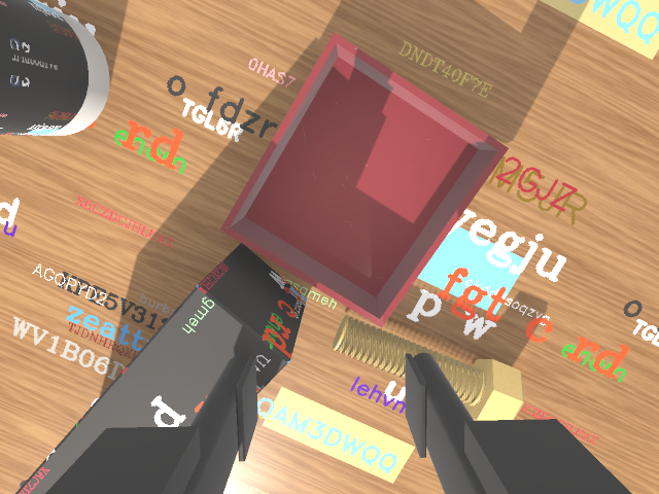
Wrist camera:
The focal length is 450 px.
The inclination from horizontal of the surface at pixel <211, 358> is 0°.
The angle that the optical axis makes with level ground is 77°.
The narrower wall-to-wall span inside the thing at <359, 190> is 6.5 cm.
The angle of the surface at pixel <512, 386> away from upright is 30°.
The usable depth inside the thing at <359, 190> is 2.4 cm.
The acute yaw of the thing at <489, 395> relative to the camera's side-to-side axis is 23°.
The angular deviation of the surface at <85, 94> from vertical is 1°.
